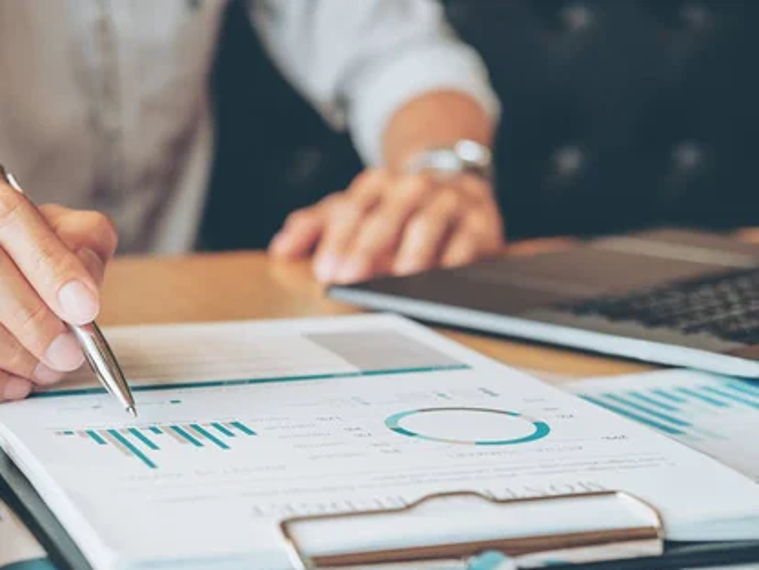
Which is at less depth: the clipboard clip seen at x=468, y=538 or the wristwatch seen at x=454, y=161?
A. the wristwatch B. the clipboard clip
B. the clipboard clip
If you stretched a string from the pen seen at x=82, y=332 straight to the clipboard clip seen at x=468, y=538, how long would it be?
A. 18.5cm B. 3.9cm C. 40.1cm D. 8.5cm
A. 18.5cm
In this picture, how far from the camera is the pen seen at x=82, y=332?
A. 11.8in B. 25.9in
B. 25.9in
